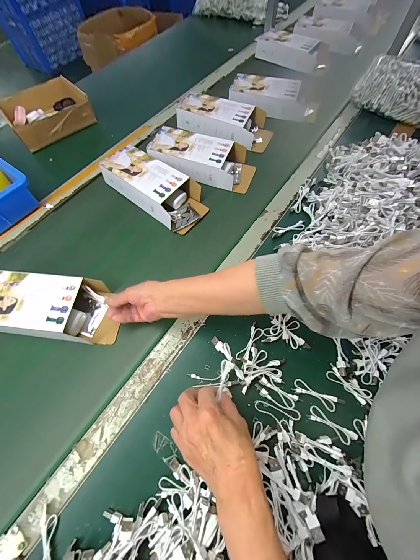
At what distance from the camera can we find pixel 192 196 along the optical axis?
1.785ft

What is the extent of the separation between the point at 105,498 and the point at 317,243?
52.3 centimetres

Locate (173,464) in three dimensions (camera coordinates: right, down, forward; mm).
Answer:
(-50, 255, 323)

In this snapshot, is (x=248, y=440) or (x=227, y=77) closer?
(x=248, y=440)

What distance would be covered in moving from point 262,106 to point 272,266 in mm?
606

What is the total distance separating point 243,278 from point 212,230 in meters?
0.26

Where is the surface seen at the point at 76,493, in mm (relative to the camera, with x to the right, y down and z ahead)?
(-182, 290, 318)

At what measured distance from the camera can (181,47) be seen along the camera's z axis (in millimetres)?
1025

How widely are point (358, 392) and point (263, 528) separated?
0.24 m

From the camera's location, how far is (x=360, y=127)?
2.149 ft

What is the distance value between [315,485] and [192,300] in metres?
0.29

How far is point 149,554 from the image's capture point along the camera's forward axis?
10.83 inches

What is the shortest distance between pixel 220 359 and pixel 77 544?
0.924 feet

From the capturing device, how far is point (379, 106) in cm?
62.8

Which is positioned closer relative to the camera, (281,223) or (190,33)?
(281,223)

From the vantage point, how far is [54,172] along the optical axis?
70.4 centimetres

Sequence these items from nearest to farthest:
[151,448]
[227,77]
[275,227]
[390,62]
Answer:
[151,448]
[275,227]
[390,62]
[227,77]

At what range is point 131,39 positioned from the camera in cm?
169.4

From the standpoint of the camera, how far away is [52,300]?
15.51 inches

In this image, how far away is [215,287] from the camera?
0.33 metres

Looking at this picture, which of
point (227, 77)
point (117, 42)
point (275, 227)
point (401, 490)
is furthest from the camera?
point (117, 42)

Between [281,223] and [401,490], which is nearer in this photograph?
[401,490]

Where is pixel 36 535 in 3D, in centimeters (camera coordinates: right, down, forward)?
(-22.4, 33.0, 30.2)
